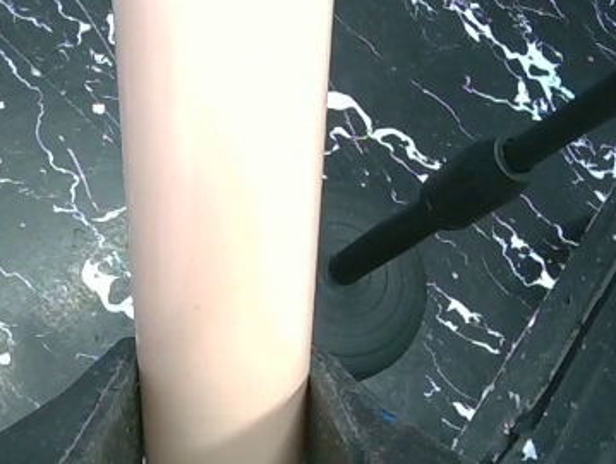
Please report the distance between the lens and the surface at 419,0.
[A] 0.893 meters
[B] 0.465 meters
B
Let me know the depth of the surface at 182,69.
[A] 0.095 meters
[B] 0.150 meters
A
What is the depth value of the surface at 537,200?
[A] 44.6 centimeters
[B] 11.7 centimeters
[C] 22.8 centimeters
A
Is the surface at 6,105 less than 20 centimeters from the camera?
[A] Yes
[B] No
B
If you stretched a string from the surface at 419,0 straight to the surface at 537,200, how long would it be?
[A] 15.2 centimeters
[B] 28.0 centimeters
A
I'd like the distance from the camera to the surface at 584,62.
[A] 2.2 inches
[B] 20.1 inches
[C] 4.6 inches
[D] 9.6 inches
B
